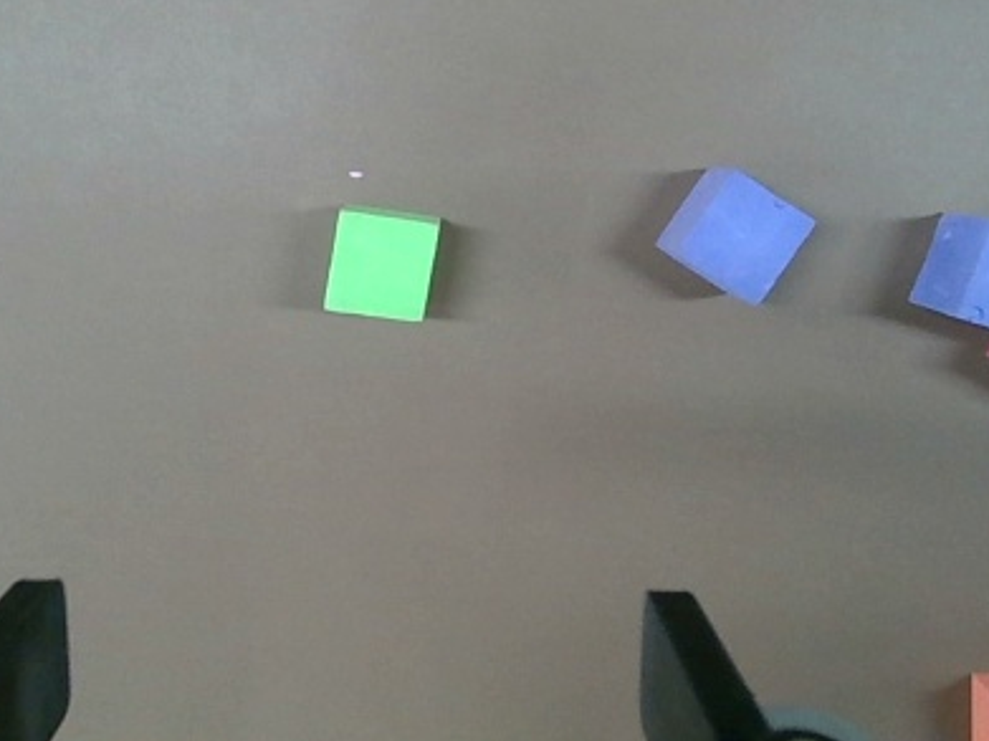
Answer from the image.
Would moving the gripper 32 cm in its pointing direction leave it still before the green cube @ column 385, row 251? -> Yes.
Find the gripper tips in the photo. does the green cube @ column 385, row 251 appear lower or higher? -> Higher.
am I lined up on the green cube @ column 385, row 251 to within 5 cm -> Yes.
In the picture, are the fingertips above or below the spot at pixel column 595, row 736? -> Above.
